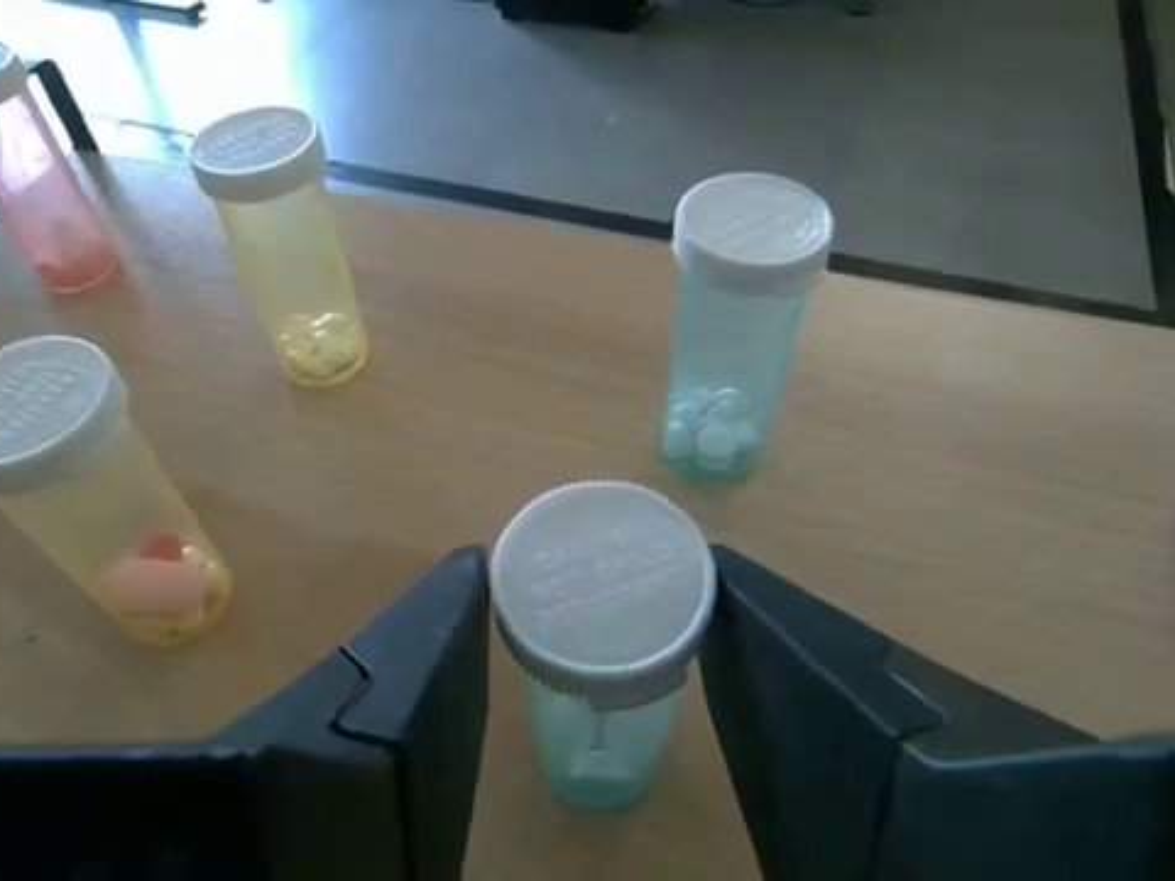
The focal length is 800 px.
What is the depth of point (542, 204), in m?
1.886
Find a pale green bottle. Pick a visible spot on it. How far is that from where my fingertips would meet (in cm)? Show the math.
Where the fingertips would meet: pixel (604, 576), depth ≈ 10.9 cm
Pale green bottle: pixel (600, 642), depth ≈ 8.6 cm
Ahead = object depth − fingertip depth = 8.6 − 10.9 = -2.3 cm
Right of the fingertips ≈ -0.3 cm
Down from the fingertips ≈ 0.3 cm
Straight-line distance = √(ahead² + right² + down²) = √((-2.3)² + (-0.3)² + 0.3²) = 2.3 cm
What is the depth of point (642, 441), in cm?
18.6
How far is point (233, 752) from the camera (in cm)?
3.5
